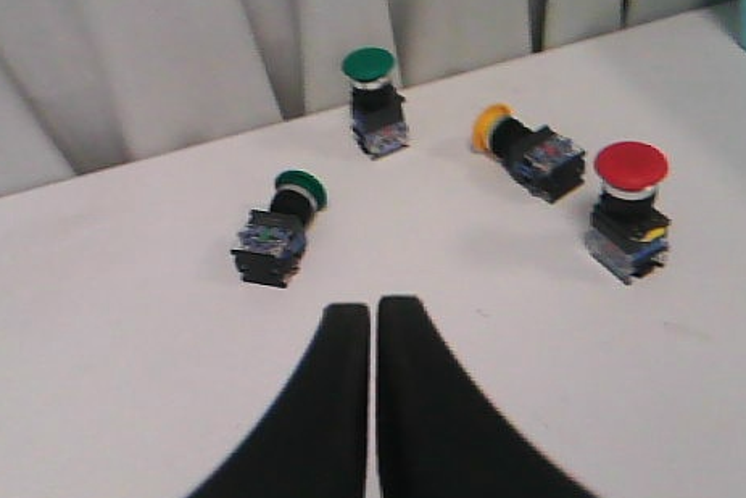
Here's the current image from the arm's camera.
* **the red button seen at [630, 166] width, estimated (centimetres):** 3.7
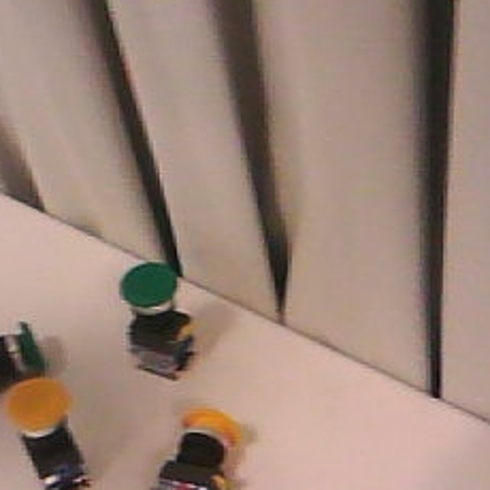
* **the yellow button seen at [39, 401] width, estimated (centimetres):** 3.8
